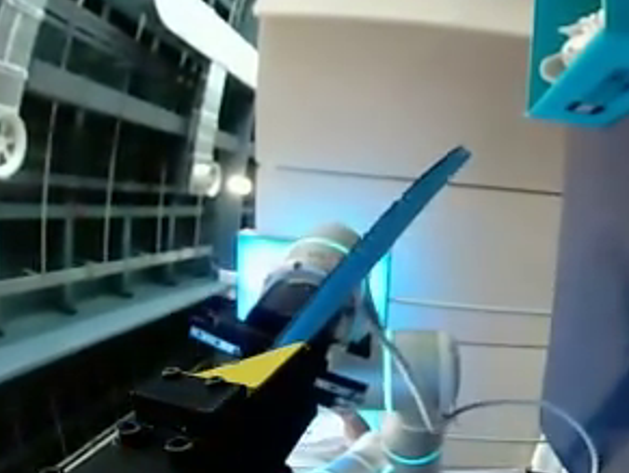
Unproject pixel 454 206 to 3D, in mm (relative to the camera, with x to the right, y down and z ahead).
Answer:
(617, -132, 1935)

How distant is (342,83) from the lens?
184.5 centimetres

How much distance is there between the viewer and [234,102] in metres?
7.88

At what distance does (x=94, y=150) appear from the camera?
5624mm

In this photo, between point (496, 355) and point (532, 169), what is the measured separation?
0.87 meters

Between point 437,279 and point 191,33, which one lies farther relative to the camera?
point 191,33

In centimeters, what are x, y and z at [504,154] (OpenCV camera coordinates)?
(81.2, -35.5, 181.5)

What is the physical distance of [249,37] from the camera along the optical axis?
6771 mm

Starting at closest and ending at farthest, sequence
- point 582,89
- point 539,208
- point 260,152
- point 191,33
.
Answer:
point 582,89, point 539,208, point 260,152, point 191,33

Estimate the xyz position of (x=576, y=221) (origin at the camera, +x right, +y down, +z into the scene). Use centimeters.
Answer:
(50.0, -2.3, 77.5)

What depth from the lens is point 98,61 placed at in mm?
5128

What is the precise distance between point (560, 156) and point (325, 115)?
3.488ft

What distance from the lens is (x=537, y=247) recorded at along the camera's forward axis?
1.86 meters

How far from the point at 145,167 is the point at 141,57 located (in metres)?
1.64

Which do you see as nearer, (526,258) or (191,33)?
(526,258)

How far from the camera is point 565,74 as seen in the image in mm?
465

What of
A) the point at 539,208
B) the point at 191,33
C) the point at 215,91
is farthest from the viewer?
the point at 215,91

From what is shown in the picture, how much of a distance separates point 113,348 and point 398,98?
18.276 ft

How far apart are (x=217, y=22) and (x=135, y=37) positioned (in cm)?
125.8

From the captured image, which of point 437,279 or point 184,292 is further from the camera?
point 184,292

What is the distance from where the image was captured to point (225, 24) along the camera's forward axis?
6214mm

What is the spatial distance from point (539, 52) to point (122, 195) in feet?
21.65

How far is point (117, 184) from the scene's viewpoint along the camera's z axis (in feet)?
20.43
